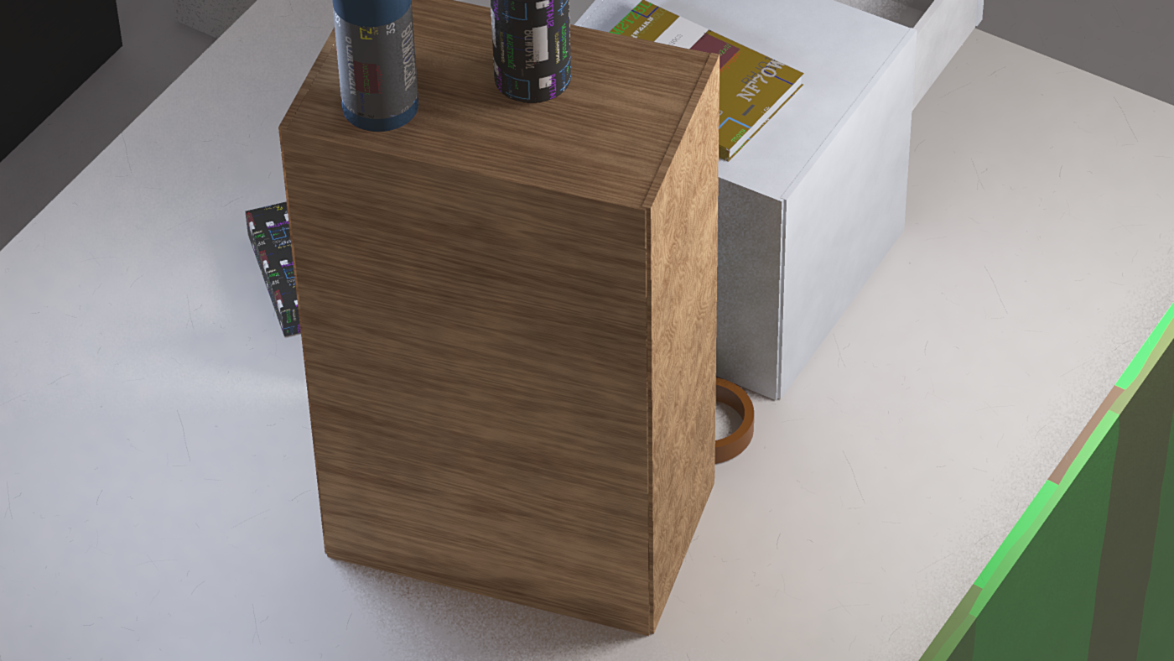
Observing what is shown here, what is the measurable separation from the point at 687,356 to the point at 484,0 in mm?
873

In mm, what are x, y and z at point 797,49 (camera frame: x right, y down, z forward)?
(207, -275, 3565)

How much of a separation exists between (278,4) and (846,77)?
2.597 feet

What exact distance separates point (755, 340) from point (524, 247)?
1.768 feet

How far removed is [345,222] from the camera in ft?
10.314

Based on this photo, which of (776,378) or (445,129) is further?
(776,378)

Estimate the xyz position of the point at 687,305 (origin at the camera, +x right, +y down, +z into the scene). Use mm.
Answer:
(89, -22, 3242)

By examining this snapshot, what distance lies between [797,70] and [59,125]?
174.4 centimetres

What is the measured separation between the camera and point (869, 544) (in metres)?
3.495

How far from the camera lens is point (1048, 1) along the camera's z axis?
5158 mm

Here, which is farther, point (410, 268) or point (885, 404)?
point (885, 404)

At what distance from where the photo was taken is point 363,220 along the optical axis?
10.283ft

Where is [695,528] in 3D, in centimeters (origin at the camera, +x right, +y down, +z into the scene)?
(10.5, 19.0, 350.9)

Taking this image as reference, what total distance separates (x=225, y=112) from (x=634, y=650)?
0.860 m

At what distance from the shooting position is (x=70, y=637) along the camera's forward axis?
3.434m

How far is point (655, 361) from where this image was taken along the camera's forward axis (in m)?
3.163

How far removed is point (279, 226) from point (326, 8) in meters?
0.383

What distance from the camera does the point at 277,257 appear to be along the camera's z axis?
372.1 cm

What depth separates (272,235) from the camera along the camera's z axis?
3743 millimetres

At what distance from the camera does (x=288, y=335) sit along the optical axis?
369.4 cm
